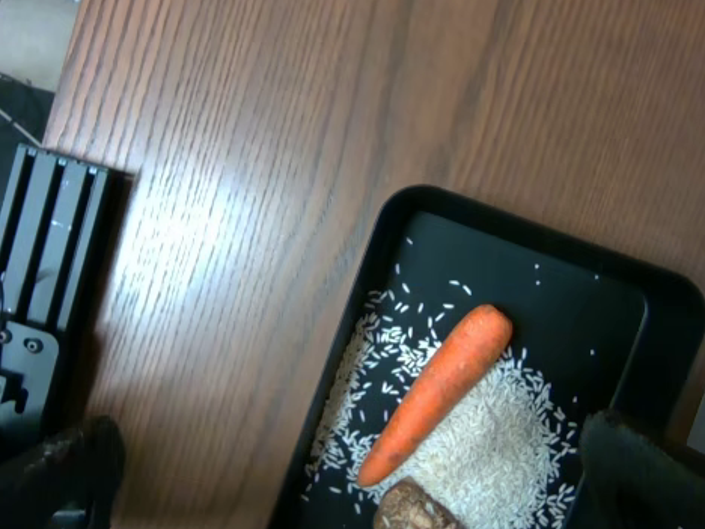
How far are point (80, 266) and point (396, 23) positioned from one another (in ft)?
0.78

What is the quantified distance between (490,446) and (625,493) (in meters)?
0.23

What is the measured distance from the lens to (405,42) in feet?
0.97

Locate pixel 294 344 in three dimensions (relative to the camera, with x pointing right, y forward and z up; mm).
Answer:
(-37, 309, -50)

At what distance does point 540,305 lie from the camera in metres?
0.30

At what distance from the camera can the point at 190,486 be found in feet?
1.04

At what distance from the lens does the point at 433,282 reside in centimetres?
30.2

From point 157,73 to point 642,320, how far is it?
1.101ft

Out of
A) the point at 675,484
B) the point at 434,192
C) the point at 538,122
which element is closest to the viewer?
the point at 675,484

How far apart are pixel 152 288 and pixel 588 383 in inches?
10.98

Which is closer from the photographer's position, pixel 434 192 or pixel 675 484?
pixel 675 484

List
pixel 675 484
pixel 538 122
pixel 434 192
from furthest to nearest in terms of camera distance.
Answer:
pixel 538 122 → pixel 434 192 → pixel 675 484

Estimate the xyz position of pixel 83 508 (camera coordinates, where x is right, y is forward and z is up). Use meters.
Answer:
(-0.046, 0.083, -0.042)

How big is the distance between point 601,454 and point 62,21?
1.31 m

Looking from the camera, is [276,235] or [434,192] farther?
[276,235]

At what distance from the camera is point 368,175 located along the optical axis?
30.2 cm

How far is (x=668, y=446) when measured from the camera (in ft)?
0.24

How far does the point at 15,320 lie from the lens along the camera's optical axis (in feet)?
0.92

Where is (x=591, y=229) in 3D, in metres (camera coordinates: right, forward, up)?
(0.146, 0.298, 0.021)

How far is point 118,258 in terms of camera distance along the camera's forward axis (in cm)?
31.0

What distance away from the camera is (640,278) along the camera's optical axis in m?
0.28

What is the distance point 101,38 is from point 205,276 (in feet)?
0.53
